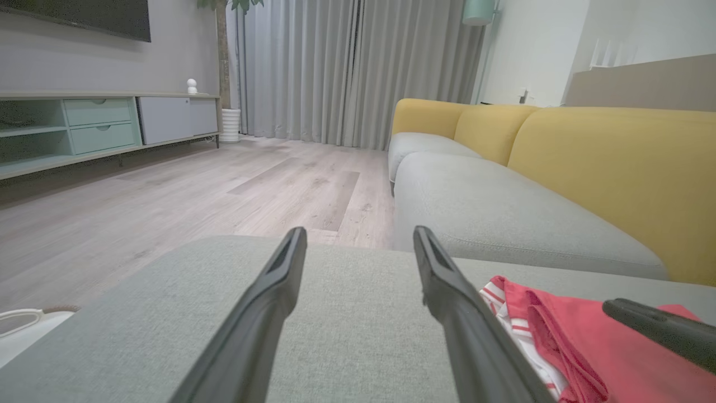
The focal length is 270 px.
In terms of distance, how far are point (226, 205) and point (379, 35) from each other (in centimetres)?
287.7

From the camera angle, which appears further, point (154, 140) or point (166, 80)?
point (166, 80)

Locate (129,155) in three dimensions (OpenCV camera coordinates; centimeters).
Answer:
(-182.0, -46.1, 212.5)

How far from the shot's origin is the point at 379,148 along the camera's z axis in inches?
144.08

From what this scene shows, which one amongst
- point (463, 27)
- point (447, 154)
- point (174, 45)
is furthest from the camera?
point (463, 27)

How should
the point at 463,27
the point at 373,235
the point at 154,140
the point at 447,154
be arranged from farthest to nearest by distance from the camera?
the point at 463,27
the point at 154,140
the point at 447,154
the point at 373,235

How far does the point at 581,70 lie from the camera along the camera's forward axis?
150.6 centimetres

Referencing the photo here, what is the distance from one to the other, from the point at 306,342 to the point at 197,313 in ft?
0.387

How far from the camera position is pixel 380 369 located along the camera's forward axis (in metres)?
0.220

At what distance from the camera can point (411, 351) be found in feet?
0.784

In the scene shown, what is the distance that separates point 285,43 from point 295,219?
2.923 metres

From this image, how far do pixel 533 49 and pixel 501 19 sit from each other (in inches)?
39.22

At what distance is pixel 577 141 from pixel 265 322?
129.9cm

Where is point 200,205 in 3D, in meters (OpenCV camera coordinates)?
(-0.810, -0.038, 1.400)

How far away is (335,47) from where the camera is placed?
129.31 inches

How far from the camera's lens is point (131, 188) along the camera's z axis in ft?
4.952

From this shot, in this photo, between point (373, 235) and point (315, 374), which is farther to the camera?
point (373, 235)

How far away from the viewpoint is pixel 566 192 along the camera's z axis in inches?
39.89

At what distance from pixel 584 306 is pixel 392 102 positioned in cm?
353.9

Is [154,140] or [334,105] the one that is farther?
[334,105]

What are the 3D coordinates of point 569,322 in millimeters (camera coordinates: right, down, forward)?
(178, 92, 223)

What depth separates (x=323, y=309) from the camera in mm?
282

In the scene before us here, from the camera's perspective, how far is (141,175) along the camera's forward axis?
1.739 metres
